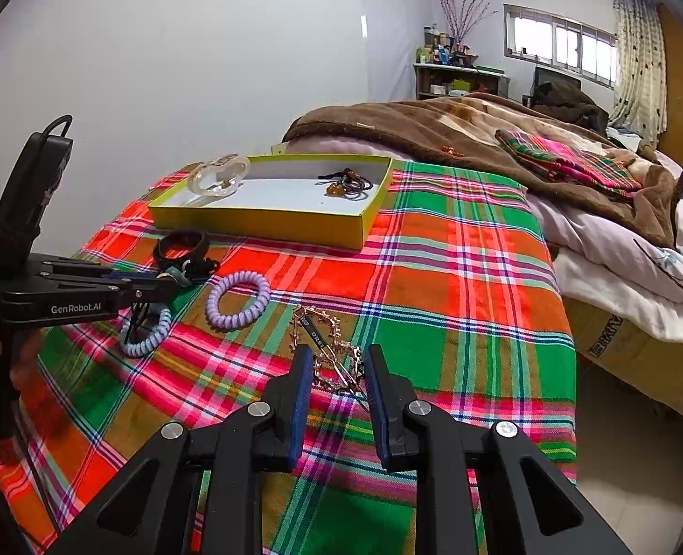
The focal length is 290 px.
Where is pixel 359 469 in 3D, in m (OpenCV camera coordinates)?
(0.009, 0.091, 0.115)

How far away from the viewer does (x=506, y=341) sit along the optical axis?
0.158 meters

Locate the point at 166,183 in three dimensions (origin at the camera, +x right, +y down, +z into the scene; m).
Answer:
(-0.319, -0.174, 0.437)

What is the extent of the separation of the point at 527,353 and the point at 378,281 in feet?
0.384

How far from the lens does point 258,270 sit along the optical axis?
0.756 feet

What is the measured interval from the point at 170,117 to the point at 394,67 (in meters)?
1.618

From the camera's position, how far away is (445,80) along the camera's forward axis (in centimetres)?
185.4

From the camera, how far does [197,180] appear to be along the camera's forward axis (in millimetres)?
311

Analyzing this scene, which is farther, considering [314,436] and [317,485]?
[314,436]

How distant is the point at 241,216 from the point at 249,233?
20mm

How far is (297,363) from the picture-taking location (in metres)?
0.102

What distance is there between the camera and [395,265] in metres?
0.220

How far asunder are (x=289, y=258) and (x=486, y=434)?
203mm

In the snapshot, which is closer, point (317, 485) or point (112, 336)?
point (317, 485)

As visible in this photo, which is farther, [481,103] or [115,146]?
[481,103]

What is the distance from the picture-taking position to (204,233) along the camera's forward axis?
260 mm

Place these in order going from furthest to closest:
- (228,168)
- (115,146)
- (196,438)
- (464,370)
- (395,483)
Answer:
(115,146)
(228,168)
(464,370)
(395,483)
(196,438)

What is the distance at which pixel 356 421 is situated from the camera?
0.135 m

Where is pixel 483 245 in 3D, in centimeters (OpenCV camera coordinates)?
(12.6, -2.9, 23.4)

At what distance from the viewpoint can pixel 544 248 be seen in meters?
0.230

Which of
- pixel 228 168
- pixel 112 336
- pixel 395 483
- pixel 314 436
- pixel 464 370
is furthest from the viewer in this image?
pixel 228 168

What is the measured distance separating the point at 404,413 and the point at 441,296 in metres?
0.128

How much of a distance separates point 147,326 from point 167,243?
11.5 centimetres
